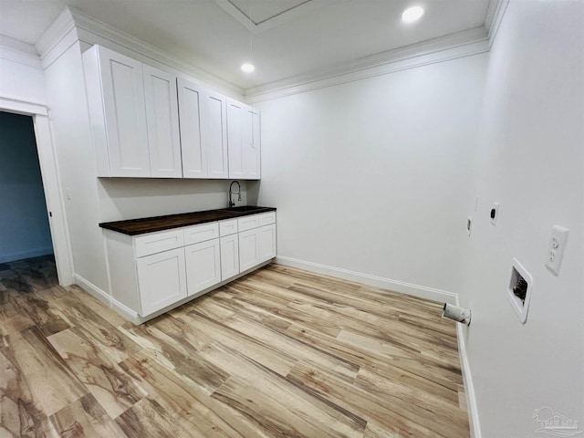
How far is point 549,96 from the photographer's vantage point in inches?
29.0

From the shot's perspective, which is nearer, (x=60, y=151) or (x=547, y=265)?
(x=547, y=265)

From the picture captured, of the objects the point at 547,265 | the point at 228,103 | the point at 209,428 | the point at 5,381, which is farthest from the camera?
the point at 228,103

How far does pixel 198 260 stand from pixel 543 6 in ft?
9.38

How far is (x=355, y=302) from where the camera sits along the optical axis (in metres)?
2.56

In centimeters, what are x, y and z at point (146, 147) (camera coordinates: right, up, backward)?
(-146, 72, -229)

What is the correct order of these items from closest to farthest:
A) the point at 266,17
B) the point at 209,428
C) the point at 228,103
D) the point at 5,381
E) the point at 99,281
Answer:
the point at 209,428
the point at 5,381
the point at 266,17
the point at 99,281
the point at 228,103

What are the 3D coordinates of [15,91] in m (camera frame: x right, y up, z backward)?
(-2.87, 1.32, -2.36)

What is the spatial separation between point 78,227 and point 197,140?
5.56 ft

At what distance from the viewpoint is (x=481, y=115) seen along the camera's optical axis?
2.14 meters

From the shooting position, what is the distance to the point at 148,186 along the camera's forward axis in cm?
262

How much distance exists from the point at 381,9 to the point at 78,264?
13.7 feet

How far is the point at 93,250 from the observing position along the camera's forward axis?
97.1 inches

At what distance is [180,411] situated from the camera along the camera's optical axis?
1343mm

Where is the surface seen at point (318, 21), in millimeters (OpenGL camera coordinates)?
(238, 1809, -2086)

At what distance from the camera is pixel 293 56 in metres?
2.67

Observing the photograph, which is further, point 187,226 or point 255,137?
point 255,137

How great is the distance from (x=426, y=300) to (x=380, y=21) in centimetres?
286

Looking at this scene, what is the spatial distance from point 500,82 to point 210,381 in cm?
276

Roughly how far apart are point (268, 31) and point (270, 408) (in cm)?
310

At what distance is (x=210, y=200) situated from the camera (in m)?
3.38

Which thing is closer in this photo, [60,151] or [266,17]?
[266,17]

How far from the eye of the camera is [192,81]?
2.80 meters
